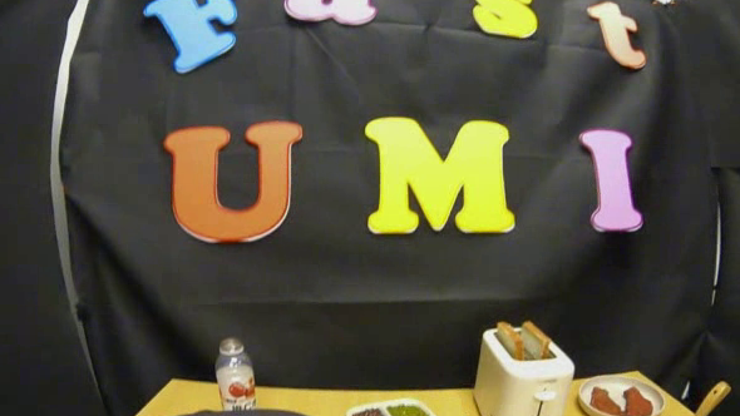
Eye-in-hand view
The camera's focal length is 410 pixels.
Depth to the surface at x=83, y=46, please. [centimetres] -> 82.4 centimetres
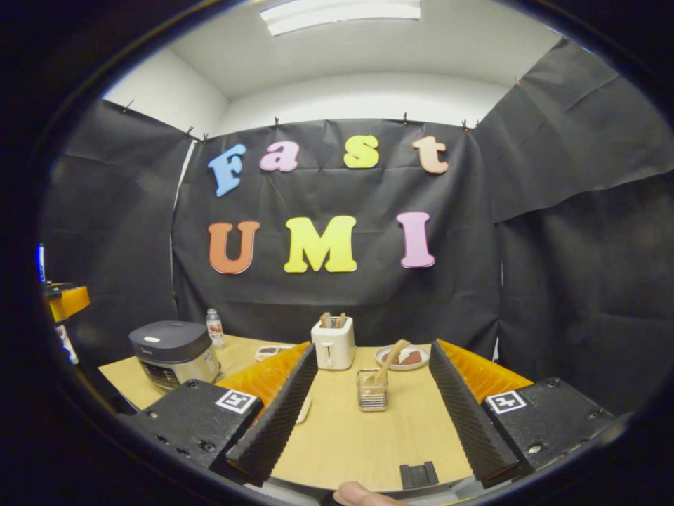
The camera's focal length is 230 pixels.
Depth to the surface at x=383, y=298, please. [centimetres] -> 102.9 centimetres
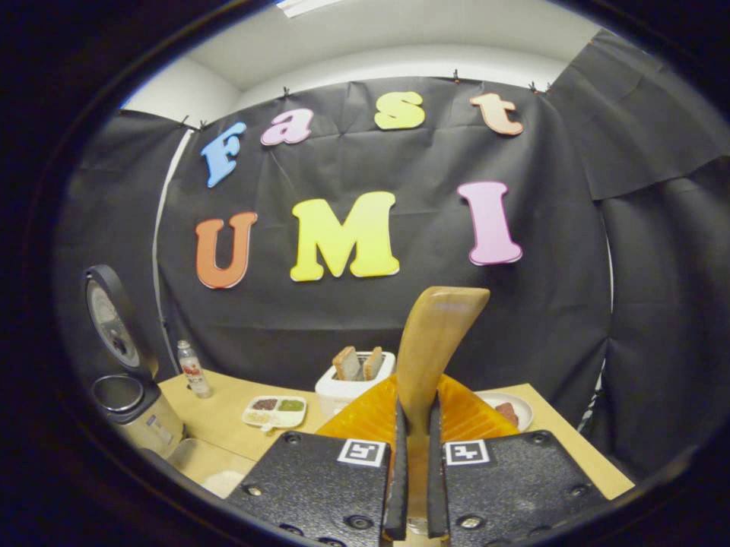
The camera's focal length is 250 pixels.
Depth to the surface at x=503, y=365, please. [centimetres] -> 62.1 centimetres
